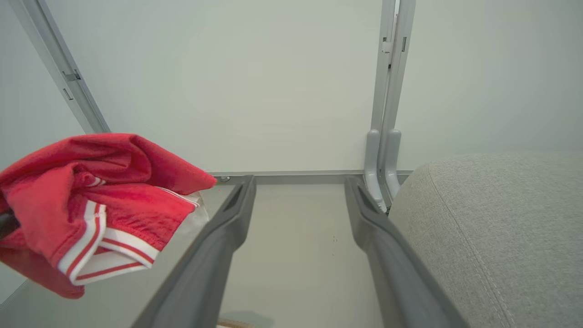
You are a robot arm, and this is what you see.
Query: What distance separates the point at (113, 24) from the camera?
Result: 62.1 cm from the camera.
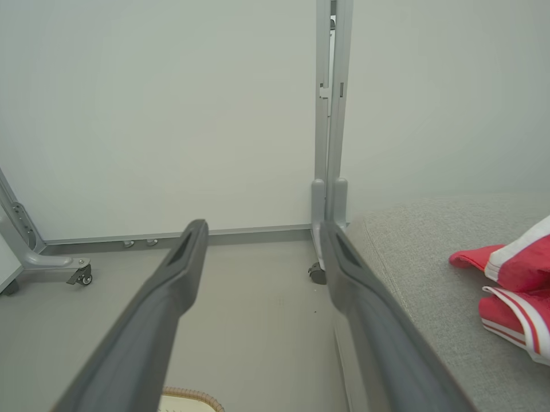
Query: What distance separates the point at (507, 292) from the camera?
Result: 25.2 cm from the camera.
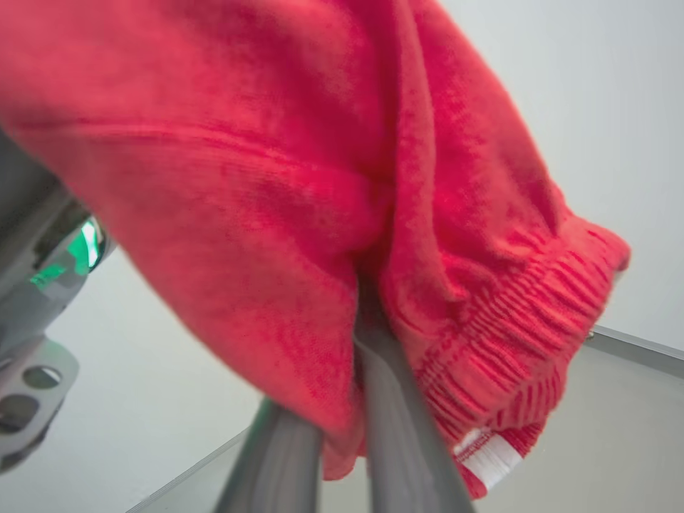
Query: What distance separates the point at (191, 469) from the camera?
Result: 67.7 cm from the camera.
